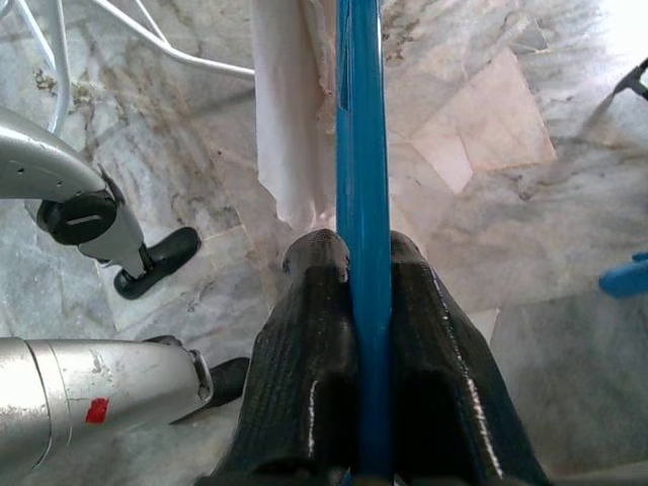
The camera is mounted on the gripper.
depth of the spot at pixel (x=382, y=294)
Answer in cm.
6.6 cm

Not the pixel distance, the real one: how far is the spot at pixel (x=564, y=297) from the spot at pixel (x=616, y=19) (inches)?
29.7 in

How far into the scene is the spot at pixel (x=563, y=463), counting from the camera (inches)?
27.8 in

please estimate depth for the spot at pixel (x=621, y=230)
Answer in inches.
33.2 in

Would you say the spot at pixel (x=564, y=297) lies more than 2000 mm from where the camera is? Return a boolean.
false

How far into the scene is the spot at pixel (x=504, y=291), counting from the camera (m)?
0.797 m

